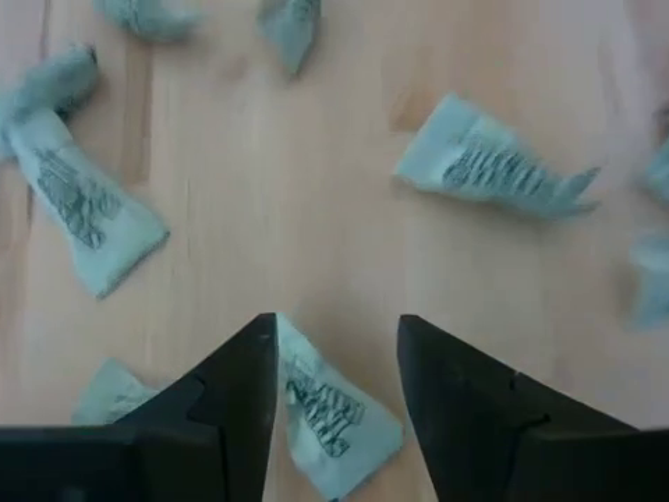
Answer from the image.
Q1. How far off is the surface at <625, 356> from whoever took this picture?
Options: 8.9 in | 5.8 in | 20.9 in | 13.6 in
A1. 5.8 in

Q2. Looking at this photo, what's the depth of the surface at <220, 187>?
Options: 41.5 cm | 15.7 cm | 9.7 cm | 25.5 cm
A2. 15.7 cm

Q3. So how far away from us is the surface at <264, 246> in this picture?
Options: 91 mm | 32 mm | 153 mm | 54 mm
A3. 153 mm

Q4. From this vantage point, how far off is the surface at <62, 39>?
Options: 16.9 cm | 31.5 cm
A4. 16.9 cm

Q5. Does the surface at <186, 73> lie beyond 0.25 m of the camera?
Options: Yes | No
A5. No

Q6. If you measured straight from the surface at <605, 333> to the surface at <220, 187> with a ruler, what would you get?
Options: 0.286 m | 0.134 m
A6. 0.134 m

